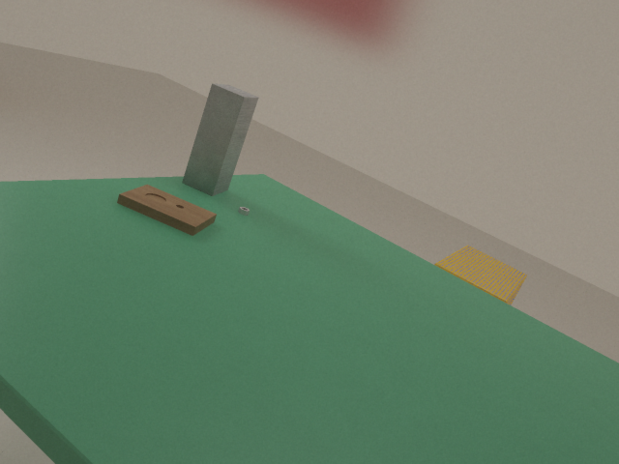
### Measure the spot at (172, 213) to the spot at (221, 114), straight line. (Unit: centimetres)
26.6

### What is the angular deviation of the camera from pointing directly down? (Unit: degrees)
72

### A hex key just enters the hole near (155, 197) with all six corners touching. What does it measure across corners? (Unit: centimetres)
3.7

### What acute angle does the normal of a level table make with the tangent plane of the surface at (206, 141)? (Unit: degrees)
0

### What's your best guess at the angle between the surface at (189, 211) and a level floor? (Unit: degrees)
0

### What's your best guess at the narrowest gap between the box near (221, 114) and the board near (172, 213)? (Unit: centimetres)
13.3

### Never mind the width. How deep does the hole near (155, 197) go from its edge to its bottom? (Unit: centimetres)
0.3

